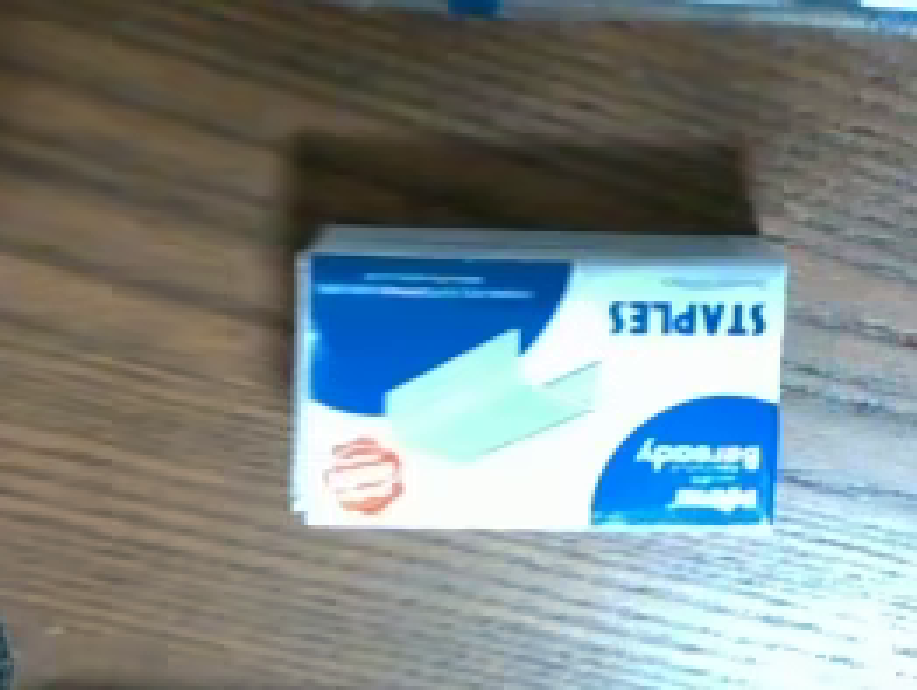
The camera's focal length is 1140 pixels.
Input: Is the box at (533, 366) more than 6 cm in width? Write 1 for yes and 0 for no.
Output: 0
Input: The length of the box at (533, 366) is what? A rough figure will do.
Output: 5 cm.
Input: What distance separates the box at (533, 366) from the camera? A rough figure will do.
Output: 12 cm.
